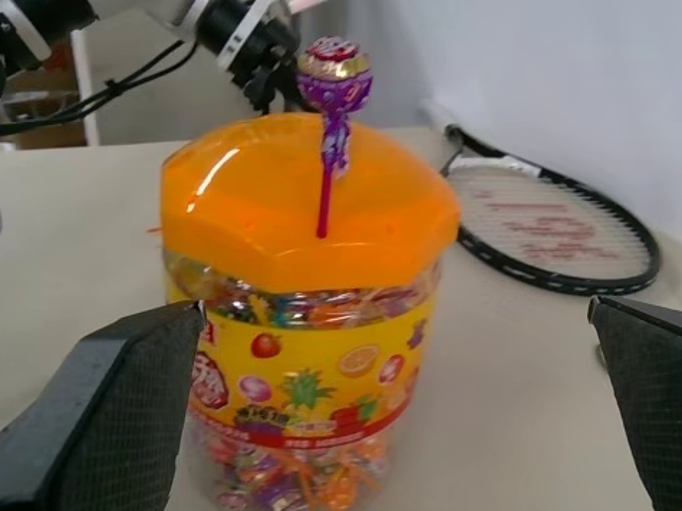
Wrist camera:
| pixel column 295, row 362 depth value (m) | 0.267 |
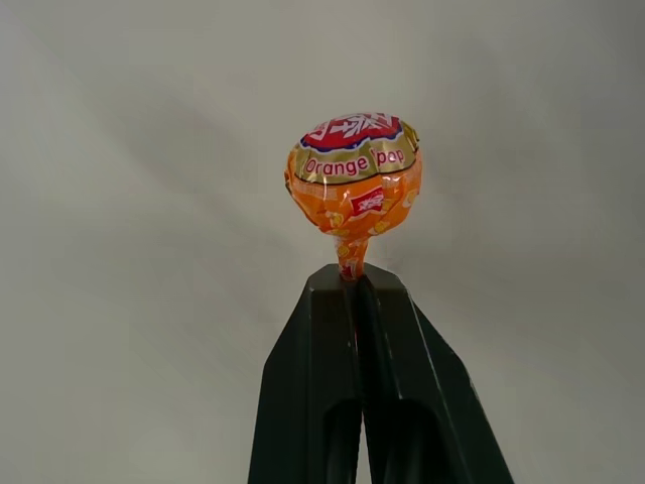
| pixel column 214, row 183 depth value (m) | 0.131 |
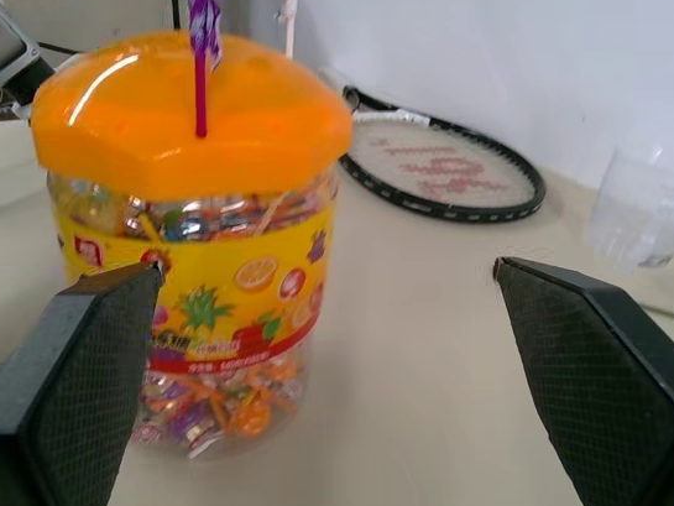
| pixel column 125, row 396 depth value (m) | 0.079 |
